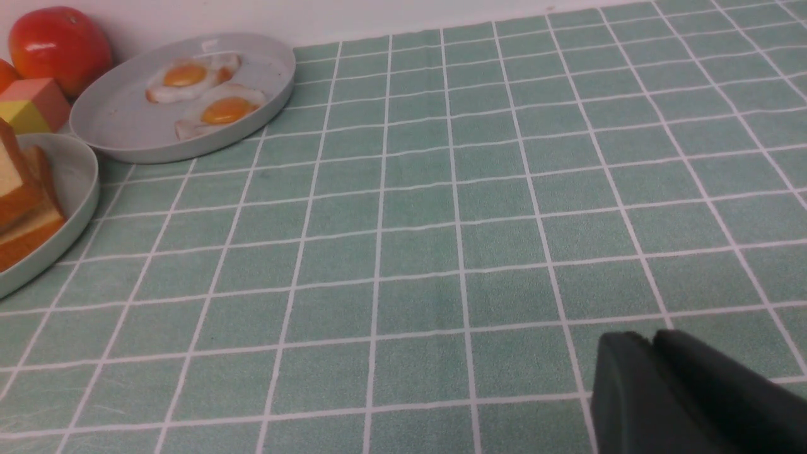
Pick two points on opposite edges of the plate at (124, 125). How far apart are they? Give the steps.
Physical span ≈ 18.5 cm
Edges: (78, 137), (295, 61)
Span in pixels = √((295 − 78)² + (137 − 61)²) = 230 px
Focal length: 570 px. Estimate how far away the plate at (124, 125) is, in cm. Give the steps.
Depth = focal length × physical span ÷ span in pixels = 570 × 18.5 ÷ 230 = 45.8 cm
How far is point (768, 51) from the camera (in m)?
0.443
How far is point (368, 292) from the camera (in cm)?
31.8
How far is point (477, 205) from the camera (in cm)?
35.8
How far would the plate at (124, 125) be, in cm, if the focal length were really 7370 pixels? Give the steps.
Depth = focal length × physical span ÷ span in pixels = 7370 × 18.5 ÷ 230 = 592.8 cm
